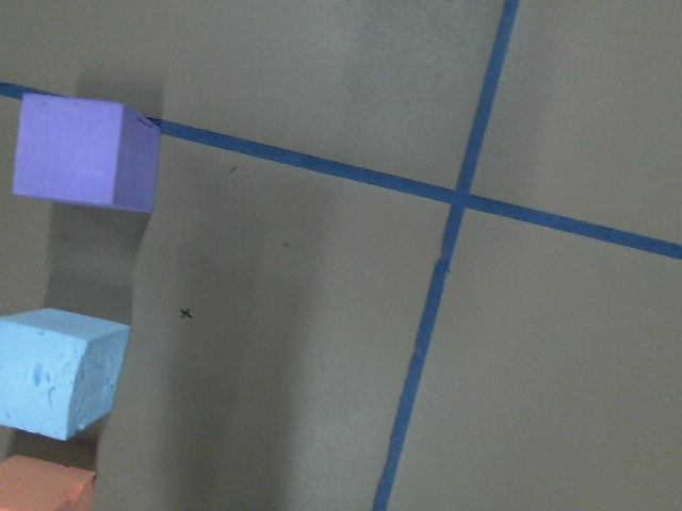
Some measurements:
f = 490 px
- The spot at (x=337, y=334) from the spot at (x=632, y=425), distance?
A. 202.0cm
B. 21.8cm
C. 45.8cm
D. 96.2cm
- B. 21.8cm
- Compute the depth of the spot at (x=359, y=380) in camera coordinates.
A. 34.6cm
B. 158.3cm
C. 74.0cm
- A. 34.6cm
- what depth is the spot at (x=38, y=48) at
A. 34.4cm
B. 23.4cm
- A. 34.4cm
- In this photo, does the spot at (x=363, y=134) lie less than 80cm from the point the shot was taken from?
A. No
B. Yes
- B. Yes
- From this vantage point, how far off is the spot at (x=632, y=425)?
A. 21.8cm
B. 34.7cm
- B. 34.7cm
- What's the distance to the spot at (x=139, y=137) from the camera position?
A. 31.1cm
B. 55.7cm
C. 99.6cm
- A. 31.1cm
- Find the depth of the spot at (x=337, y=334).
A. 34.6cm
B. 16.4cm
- A. 34.6cm
